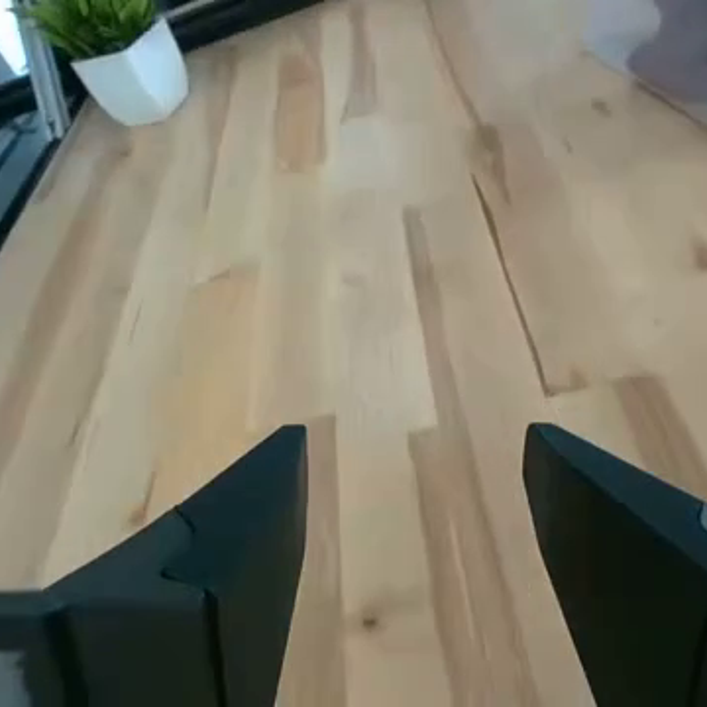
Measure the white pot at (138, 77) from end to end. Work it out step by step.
Actual size ≈ 8.4 cm
Edge pixels: (97, 102), (181, 59)
Size in the image = √((181 − 97)² + (102 − 59)²) = 94 px
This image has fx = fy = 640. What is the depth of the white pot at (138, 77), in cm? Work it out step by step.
Distance from the camera = focal length × actual size ÷ size in the image = 640 × 8.4 ÷ 94 = 57.2 cm
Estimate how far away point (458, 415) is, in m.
0.262
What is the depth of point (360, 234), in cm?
36.6
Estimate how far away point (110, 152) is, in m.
0.568
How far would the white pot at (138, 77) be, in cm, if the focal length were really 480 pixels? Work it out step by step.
Distance from the camera = focal length × actual size ÷ size in the image = 480 × 8.4 ÷ 94 = 42.9 cm
